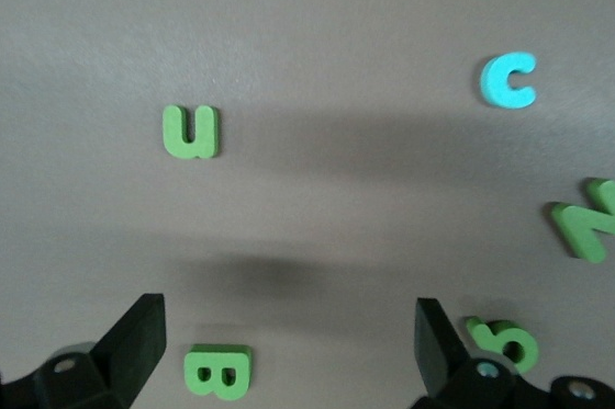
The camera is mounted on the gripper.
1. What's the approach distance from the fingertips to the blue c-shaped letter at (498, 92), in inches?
1.3 inches
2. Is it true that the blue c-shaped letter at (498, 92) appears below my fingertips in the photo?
no
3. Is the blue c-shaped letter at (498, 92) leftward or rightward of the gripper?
right
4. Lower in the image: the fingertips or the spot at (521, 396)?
the spot at (521, 396)
